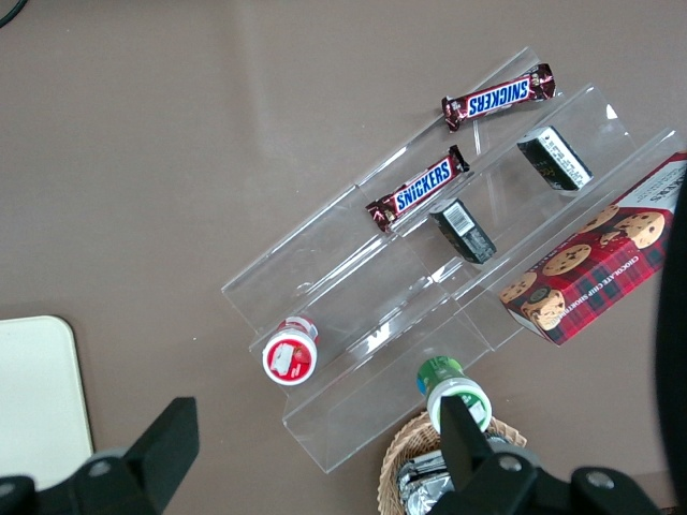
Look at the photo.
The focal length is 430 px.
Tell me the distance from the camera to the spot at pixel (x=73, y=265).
The camera is 58.3 centimeters from the spot at pixel (x=73, y=265).

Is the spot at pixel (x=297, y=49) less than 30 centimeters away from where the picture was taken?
Nope.

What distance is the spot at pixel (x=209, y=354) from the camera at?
59.9 centimeters, roughly.

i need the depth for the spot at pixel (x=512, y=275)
55.3 centimeters from the camera.

